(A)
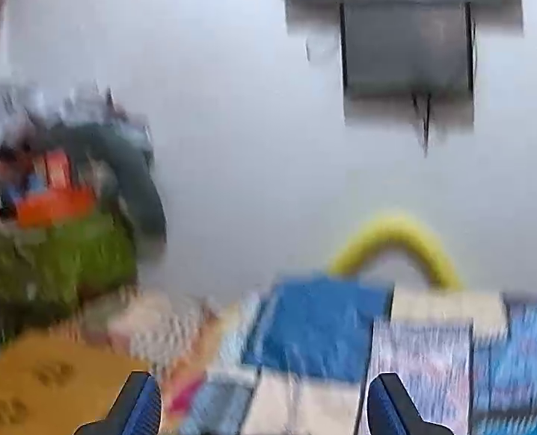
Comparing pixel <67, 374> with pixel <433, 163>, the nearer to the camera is pixel <67, 374>.
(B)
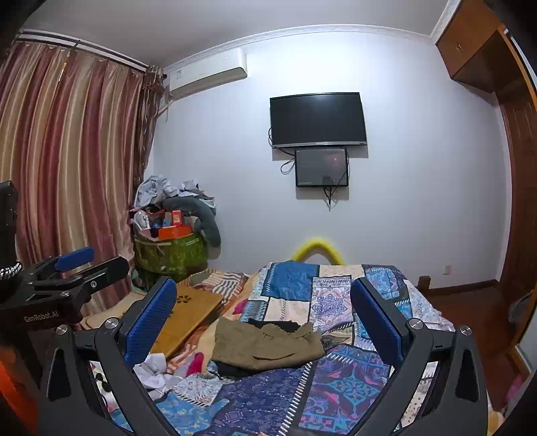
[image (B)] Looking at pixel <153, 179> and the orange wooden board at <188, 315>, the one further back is pixel <153, 179>.
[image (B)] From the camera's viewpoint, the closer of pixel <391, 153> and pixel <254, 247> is pixel <391, 153>.
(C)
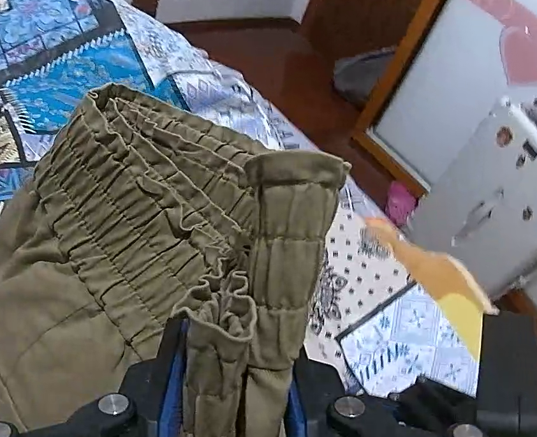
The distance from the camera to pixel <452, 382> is 0.36 m.
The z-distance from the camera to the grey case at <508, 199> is 0.86 m.
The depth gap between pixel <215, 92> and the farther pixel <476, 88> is 0.62 m.
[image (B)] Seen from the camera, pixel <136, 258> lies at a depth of 1.62 m.
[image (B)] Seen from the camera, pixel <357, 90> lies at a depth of 1.29 m.
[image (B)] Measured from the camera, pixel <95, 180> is 1.27 m away.
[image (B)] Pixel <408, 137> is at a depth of 1.23 m.
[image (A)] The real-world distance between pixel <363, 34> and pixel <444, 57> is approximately 0.25 m.
